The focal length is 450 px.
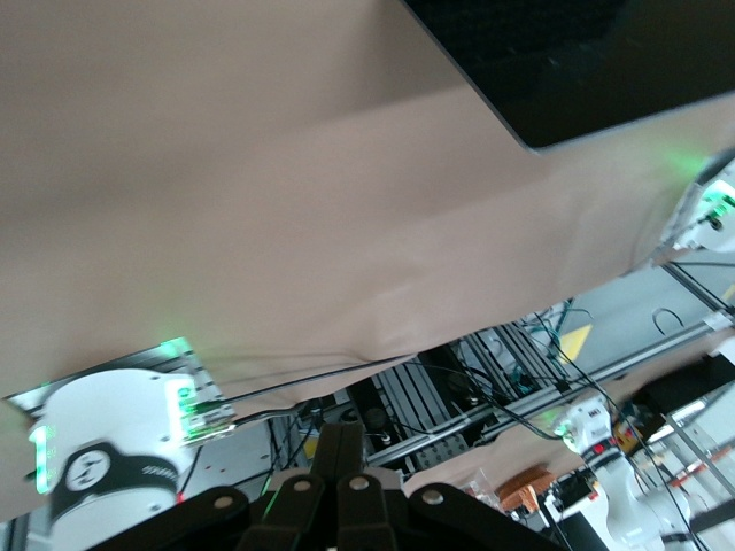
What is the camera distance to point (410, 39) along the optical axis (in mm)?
385

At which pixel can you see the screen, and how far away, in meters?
(573, 57), 0.292 meters

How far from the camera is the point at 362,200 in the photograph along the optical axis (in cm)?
48.9

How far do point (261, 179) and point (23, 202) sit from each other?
19.1cm

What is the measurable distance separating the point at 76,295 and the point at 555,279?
27.81 inches

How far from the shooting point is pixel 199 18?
0.316 m

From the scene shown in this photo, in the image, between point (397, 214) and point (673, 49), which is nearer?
point (673, 49)

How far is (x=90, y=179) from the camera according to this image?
36.2 cm

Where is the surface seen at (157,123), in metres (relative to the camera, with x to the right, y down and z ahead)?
(-0.170, -0.126, 0.353)

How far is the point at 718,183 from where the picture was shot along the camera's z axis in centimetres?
73.4

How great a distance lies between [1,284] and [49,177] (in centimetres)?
12.2

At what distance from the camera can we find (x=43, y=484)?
49.9 cm

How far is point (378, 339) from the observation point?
0.692m

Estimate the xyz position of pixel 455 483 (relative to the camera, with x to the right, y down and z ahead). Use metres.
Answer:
(0.313, 0.755, 1.644)

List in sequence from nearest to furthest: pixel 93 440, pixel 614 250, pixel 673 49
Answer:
pixel 673 49 → pixel 93 440 → pixel 614 250

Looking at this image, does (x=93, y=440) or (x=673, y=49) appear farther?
(x=93, y=440)

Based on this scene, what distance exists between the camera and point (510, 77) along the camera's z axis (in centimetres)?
28.3

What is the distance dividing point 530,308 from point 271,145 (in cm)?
59.1
